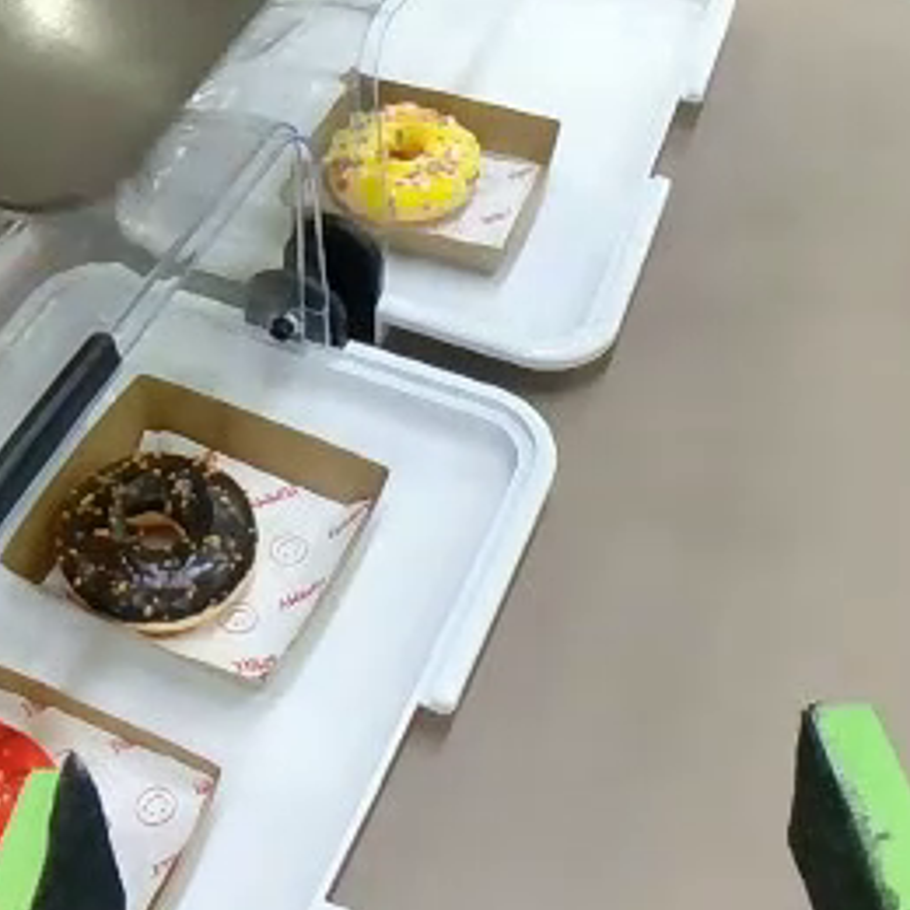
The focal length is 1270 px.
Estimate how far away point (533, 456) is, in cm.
62.0
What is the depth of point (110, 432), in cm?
62.3
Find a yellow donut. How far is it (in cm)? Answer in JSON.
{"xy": [397, 162], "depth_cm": 75.3}
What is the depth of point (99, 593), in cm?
55.8
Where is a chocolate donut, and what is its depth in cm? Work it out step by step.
Location: (155, 533)
Edges: (57, 542), (257, 542)
Apparent size = 257 − 57 = 200 px
Real size ≈ 9.3 cm
Depth = focal length × real size / apparent size = 1270 × 9.3 / 200 = 59.1 cm
